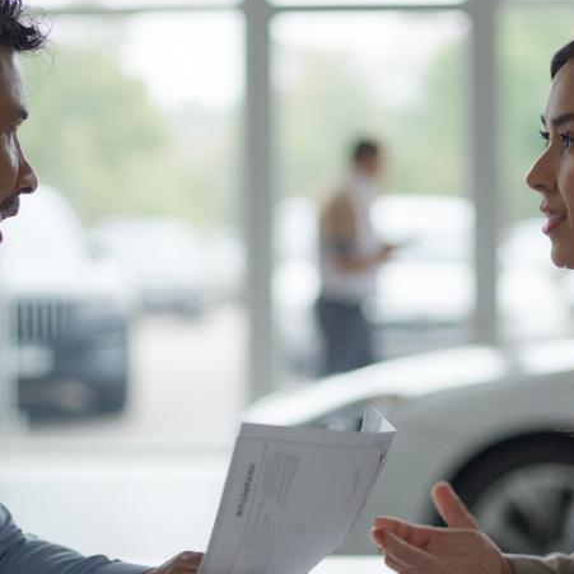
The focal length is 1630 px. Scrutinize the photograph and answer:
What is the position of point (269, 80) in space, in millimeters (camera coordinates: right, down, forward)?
(-98, -1134, 8961)

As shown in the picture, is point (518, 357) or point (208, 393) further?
point (208, 393)

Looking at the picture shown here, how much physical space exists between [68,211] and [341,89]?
1.68 metres

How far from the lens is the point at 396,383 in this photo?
4.91m

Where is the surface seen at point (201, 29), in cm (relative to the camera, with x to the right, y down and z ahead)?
(-48, -143, 907)

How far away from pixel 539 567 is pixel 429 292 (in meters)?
6.87

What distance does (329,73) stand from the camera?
29.6 ft

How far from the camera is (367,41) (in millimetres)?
9019

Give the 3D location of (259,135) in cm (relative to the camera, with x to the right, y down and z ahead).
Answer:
(-15, -83, 896)

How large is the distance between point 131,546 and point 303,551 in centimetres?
441

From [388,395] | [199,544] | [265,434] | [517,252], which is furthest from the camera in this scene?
[517,252]

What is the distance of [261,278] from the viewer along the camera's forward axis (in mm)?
9008

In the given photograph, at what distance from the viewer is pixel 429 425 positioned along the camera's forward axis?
4700 millimetres

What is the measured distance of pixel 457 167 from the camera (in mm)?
8961

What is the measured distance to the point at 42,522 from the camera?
6.78 m

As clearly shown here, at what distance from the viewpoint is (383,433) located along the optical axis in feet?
5.40

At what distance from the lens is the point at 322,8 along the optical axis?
9010 millimetres

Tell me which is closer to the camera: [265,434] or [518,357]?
[265,434]

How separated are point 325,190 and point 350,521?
7.30m

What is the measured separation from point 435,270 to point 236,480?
7440 mm

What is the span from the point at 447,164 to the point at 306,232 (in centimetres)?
86

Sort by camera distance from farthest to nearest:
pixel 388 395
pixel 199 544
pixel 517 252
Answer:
pixel 517 252, pixel 199 544, pixel 388 395

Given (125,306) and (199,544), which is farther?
(125,306)
